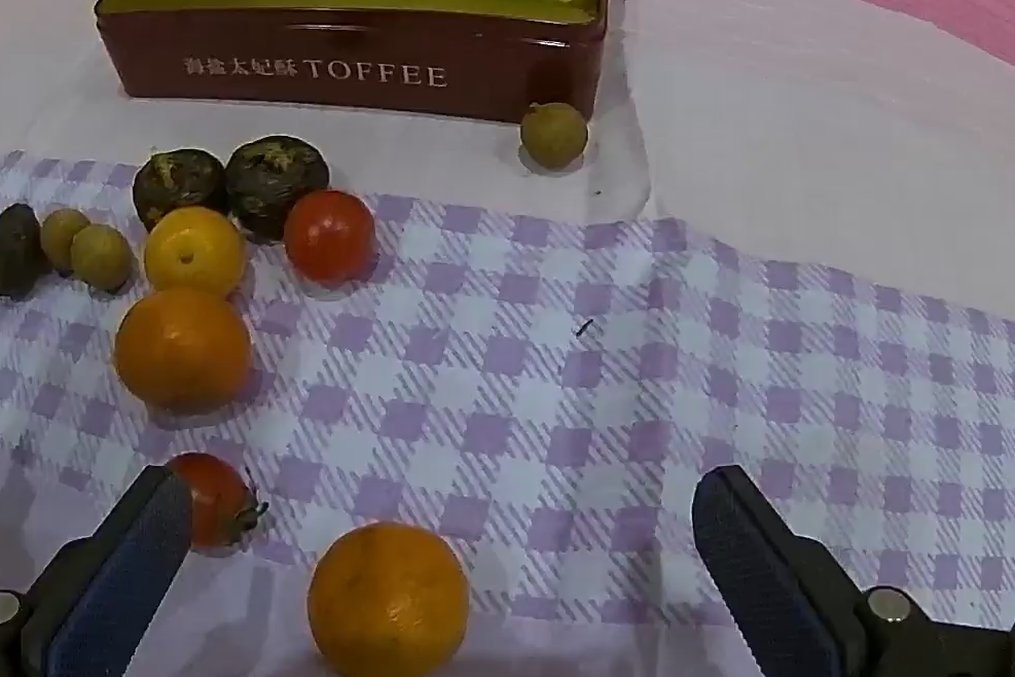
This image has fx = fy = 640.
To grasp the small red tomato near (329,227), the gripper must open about 1.2 inches.
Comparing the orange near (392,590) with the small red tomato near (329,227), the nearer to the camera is the orange.
